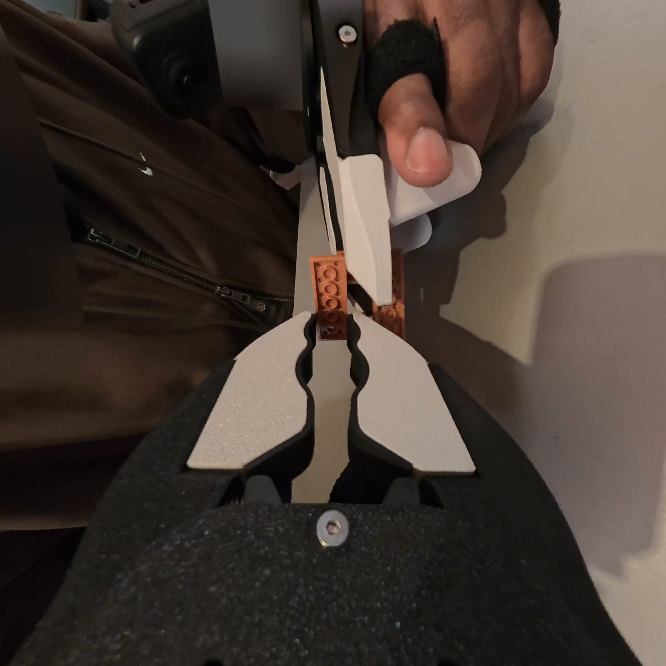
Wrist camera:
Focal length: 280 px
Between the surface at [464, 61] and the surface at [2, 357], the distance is 30.8 centimetres.
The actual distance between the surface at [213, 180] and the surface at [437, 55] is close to 23.9 centimetres.
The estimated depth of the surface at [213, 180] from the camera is 27.4 centimetres.
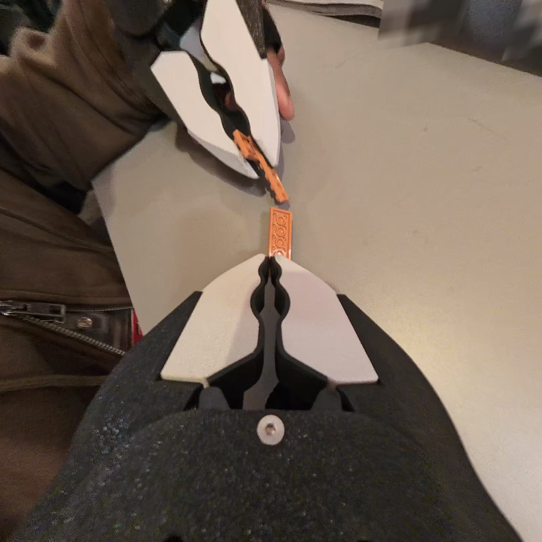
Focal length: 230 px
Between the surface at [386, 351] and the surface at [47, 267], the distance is 24.5 centimetres.
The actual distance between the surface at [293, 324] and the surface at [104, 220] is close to 29.5 centimetres.
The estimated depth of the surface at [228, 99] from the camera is 18.7 centimetres.
